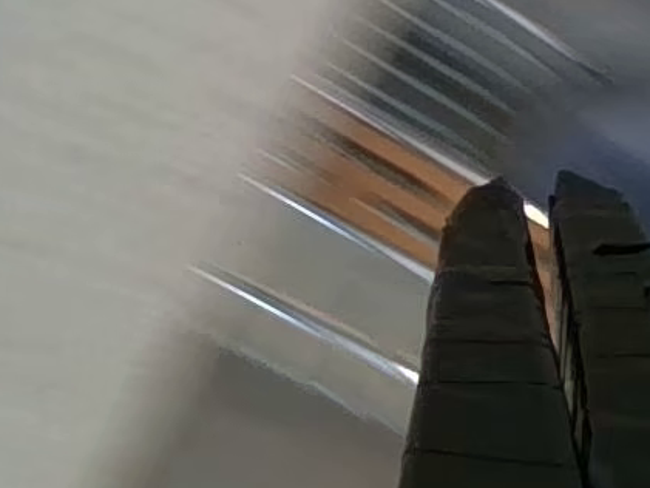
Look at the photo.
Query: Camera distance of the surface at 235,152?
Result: 20 centimeters
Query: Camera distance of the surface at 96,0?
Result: 20 centimeters
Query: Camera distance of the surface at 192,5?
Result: 20 centimeters
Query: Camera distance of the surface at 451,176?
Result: 50 centimeters
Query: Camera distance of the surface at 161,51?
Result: 20 centimeters
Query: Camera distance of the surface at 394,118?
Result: 50 centimeters
